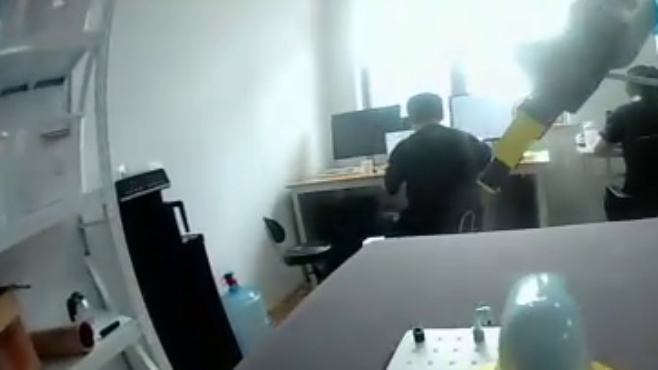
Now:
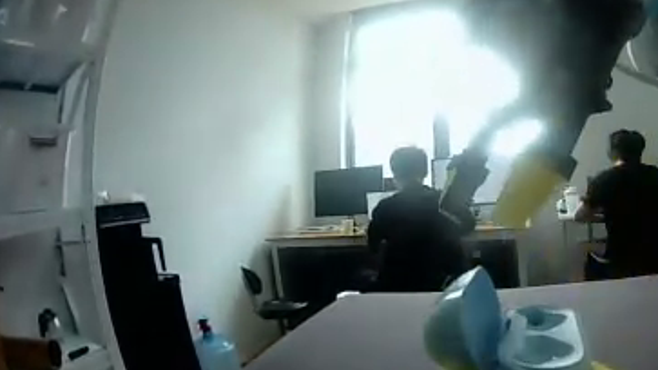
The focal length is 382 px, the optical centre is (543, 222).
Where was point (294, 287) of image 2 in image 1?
[317, 230]
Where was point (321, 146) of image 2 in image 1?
[337, 88]
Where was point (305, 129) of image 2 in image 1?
[319, 74]
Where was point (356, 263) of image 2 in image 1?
[377, 204]
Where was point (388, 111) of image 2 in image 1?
[403, 50]
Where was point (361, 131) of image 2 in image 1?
[375, 72]
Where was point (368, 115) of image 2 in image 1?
[383, 55]
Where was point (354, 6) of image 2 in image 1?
out of view
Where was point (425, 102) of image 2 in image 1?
[440, 40]
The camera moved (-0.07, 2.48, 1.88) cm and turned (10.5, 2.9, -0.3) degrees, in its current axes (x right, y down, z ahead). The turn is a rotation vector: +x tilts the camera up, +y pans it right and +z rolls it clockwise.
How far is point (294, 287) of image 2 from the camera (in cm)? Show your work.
Same point in image 1: (317, 230)
Lens distortion: too large to triangulate
Depth ≈ 217.1 cm
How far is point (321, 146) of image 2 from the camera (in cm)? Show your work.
Same point in image 1: (337, 88)
Lens distortion: too large to triangulate
Depth ≈ 256.1 cm
